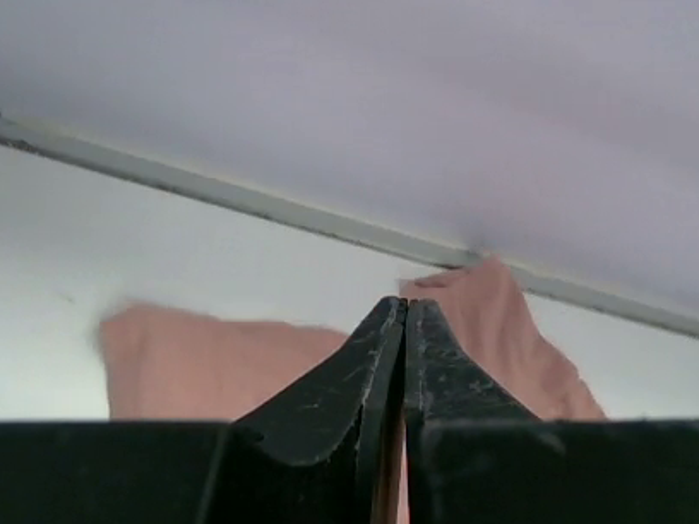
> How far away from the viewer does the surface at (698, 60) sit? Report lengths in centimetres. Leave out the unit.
47.0
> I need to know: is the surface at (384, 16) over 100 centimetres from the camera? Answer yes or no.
no
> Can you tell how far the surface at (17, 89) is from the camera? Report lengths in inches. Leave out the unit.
24.3
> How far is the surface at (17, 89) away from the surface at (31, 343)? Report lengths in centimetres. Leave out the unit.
22.2
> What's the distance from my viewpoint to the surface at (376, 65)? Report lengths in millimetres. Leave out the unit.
526
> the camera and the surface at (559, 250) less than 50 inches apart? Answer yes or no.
yes
